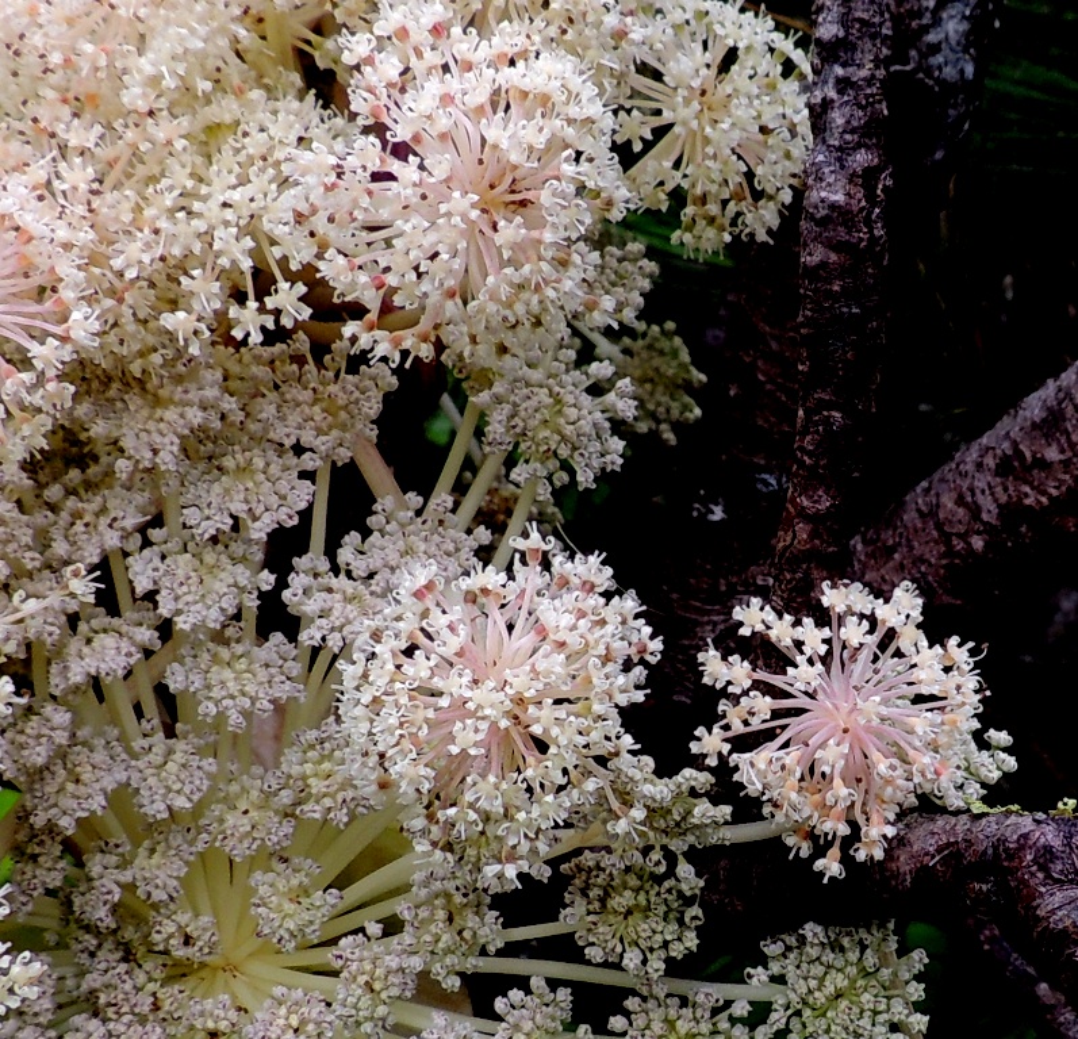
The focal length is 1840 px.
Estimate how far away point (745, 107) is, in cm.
18.6
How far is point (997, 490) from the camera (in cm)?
17.0
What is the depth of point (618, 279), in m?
0.193
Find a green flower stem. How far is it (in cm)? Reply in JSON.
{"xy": [614, 978], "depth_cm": 18.3}
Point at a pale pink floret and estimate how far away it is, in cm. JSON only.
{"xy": [499, 689], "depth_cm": 16.6}
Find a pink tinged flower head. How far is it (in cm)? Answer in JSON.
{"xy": [854, 720], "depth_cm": 16.8}
